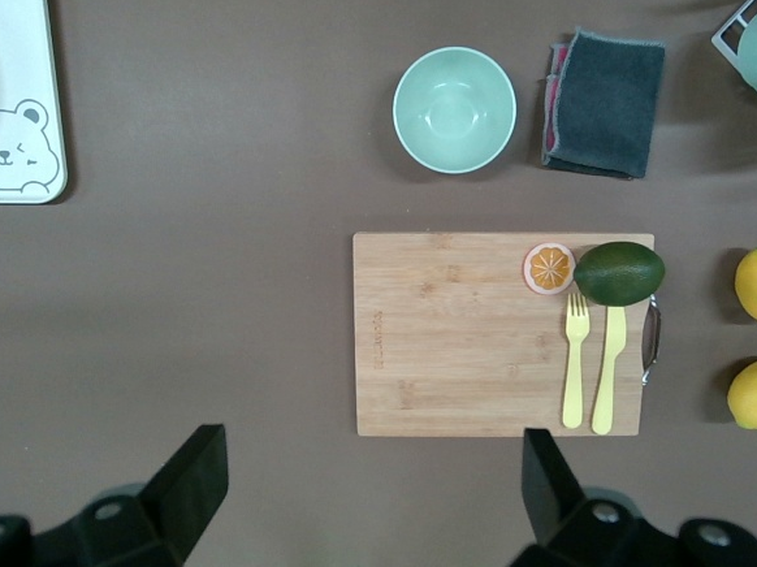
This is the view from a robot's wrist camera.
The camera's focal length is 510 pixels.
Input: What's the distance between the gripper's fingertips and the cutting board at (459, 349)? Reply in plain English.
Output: Distance is 41.2 centimeters.
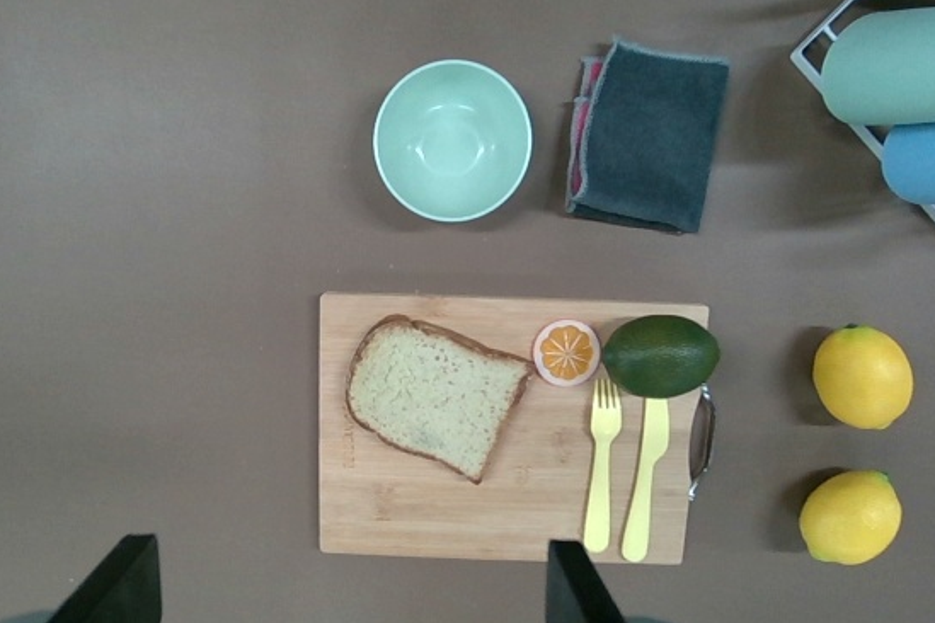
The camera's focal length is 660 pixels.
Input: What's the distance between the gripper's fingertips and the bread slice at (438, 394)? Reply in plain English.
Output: Distance is 40.7 centimeters.
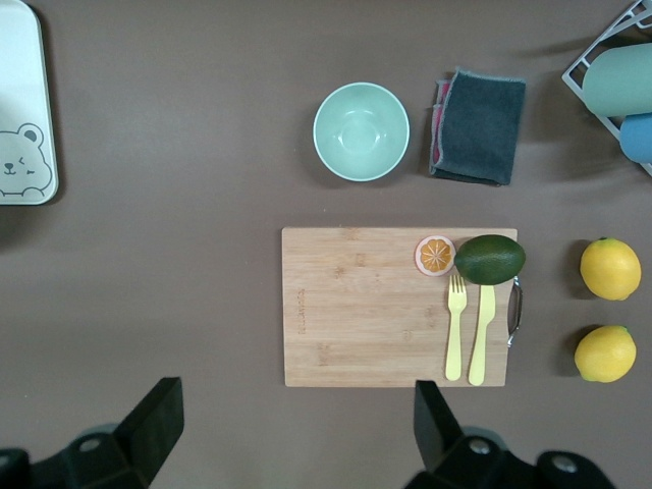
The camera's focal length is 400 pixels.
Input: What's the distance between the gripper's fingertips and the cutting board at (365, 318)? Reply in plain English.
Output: Distance is 41.3 centimeters.
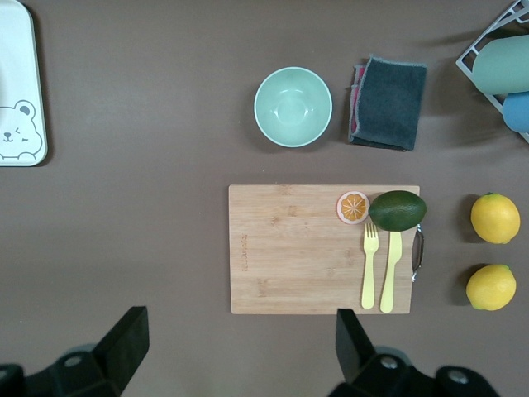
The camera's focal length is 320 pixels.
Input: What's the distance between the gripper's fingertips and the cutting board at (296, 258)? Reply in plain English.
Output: Distance is 41.3 centimeters.
